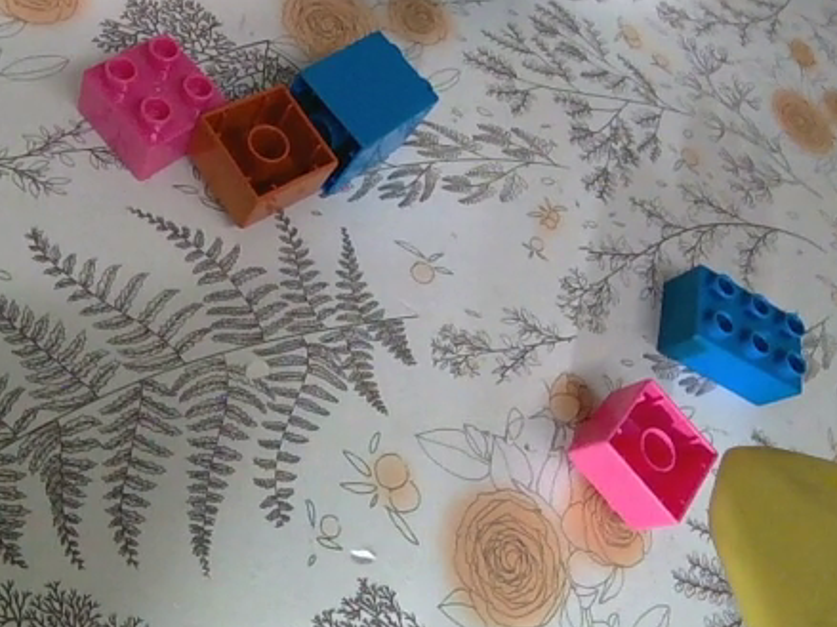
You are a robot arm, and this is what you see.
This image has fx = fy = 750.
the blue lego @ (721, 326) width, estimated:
3.5 cm
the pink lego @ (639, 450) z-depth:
22.1 cm
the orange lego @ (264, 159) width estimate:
3.6 cm
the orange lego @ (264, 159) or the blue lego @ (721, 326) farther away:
the blue lego
